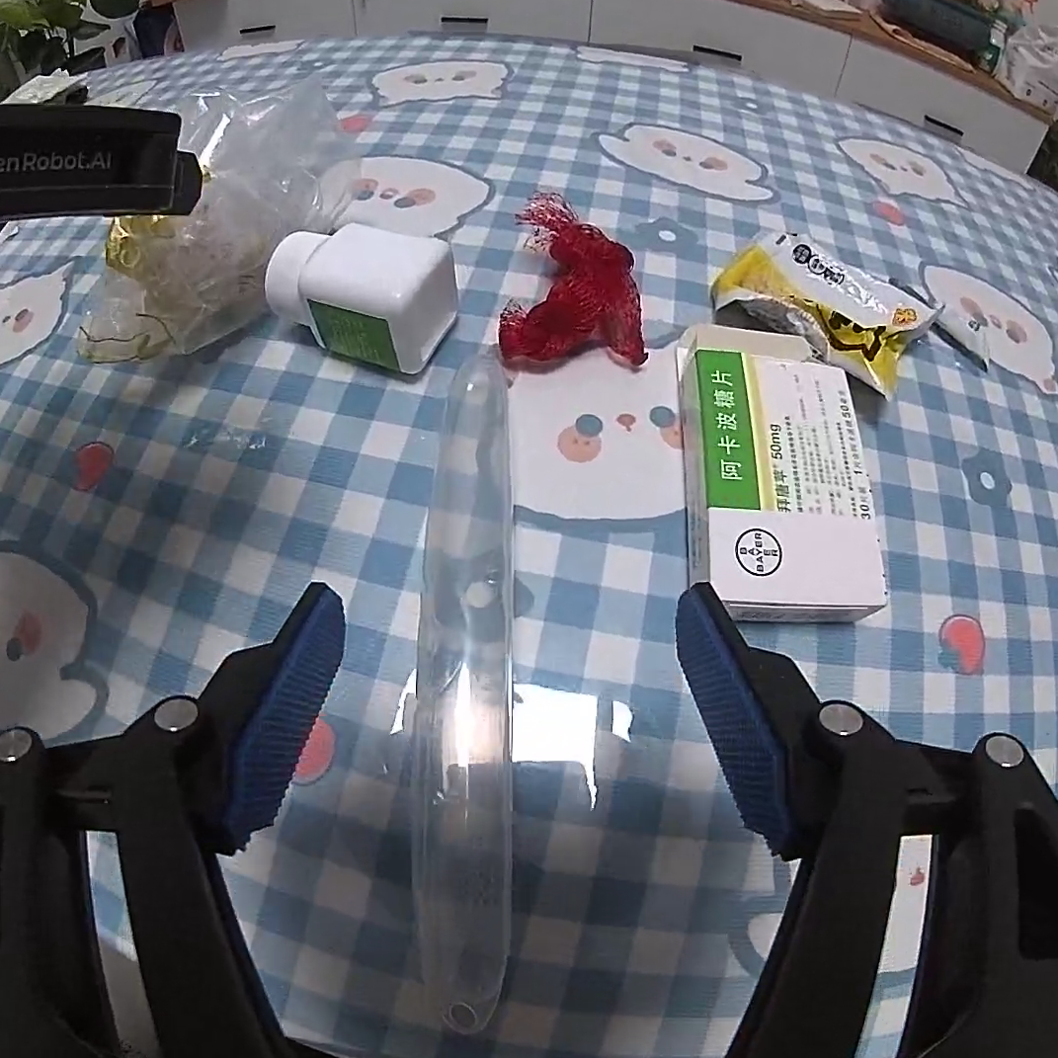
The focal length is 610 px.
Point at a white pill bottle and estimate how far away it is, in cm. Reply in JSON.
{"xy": [366, 292], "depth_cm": 19.8}
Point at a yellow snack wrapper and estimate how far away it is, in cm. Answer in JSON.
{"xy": [827, 303], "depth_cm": 24.5}
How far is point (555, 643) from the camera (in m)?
0.174
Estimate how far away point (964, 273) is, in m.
0.280
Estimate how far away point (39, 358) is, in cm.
23.6
